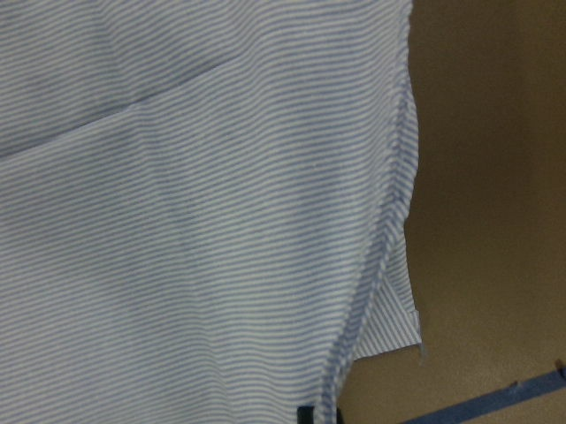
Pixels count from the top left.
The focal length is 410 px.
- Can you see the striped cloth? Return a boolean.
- True
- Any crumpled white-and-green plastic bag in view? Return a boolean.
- False
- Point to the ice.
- I'd need a view that shows the ice, and this one doesn't.
